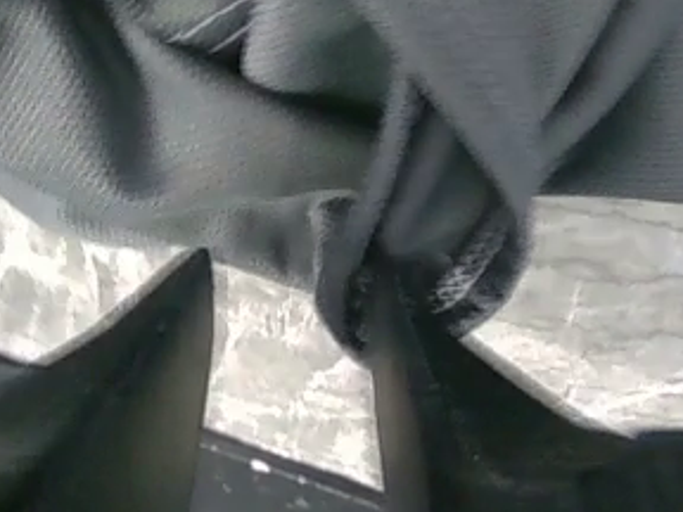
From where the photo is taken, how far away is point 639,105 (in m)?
0.130

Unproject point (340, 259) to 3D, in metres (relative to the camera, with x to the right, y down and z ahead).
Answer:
(0.000, 0.000, 0.138)

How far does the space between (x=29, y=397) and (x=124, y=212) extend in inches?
2.22

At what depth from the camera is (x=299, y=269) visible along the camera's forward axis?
169 mm

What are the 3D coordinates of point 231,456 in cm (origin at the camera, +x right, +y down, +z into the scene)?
(-3.3, 5.9, 28.5)

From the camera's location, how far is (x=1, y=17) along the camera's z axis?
0.401 feet

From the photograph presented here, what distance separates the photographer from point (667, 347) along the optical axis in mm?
190

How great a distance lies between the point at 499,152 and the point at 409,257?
29 mm

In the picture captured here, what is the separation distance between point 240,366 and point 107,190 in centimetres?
12.3

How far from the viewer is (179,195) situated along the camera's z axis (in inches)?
5.54

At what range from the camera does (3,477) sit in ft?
0.206

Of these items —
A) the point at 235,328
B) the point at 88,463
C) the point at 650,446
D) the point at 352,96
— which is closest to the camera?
the point at 650,446

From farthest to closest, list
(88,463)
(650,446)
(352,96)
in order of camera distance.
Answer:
(352,96) > (88,463) > (650,446)

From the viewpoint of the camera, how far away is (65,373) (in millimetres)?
95

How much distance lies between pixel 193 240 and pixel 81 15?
4.9 cm

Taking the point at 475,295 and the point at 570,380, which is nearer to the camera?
the point at 475,295

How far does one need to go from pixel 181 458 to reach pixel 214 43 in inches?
2.24

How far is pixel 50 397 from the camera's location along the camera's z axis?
8.9 centimetres

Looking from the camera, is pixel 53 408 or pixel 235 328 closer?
pixel 53 408

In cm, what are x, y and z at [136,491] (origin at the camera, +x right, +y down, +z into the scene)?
(-1.9, 2.1, 8.7)

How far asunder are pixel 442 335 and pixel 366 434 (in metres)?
0.149

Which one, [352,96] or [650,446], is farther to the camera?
[352,96]

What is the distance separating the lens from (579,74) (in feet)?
0.386
